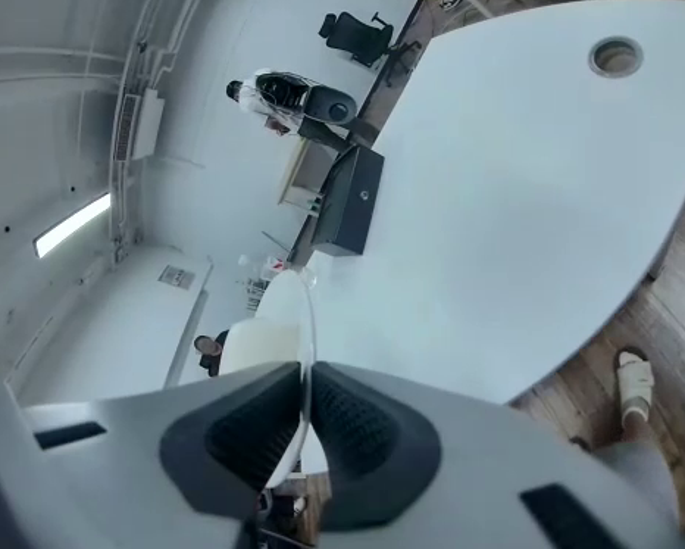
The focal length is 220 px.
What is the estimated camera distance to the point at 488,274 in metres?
0.22

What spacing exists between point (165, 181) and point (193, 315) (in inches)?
87.65

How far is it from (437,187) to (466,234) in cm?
10.3

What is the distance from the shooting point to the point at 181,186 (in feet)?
9.27

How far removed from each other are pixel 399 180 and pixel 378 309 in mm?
248

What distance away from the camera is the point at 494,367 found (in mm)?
191

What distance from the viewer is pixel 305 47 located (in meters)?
2.08

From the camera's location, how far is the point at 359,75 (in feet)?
8.03

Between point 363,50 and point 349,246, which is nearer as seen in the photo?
point 349,246

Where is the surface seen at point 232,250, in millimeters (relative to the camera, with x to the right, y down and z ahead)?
(-1972, -408, 3709)

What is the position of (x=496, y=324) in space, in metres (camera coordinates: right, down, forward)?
(0.152, 0.051, 0.204)

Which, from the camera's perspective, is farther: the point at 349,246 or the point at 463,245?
the point at 349,246

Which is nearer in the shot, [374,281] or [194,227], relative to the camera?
[374,281]

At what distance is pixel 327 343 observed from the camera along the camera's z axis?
0.48 metres

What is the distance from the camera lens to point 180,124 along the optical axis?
228.4 cm

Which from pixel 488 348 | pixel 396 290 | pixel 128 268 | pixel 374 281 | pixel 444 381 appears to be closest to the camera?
pixel 488 348

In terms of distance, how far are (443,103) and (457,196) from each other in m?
0.21

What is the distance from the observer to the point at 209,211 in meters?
3.19

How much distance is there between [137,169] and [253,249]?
240.2 cm

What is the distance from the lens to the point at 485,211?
241 millimetres

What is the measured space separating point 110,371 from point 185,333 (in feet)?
3.70

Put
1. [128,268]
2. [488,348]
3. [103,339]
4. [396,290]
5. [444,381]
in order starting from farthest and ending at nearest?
[128,268]
[103,339]
[396,290]
[444,381]
[488,348]

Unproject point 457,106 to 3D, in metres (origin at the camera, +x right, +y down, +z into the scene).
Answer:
(0.203, -0.270, 0.301)
